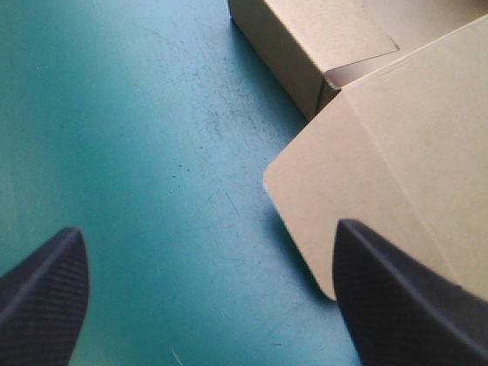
**Question:** How much space is there between your fingertips and the teal-green cover located at x=105, y=128 (m)?
**Answer:** ~0.383 metres

